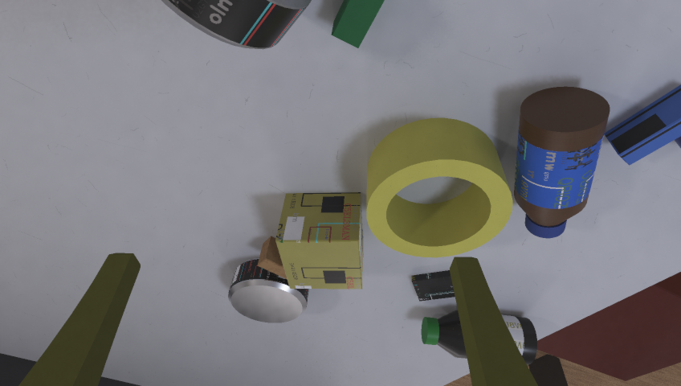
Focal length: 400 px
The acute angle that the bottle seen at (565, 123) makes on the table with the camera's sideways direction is 76 degrees.
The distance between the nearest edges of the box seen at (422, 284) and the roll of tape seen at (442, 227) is 8.9 centimetres.
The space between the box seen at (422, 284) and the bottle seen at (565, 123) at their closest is 10.2 centimetres.
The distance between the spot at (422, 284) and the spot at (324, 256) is 15.1 centimetres.
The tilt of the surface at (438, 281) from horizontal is 2 degrees.
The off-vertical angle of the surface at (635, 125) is 0 degrees.
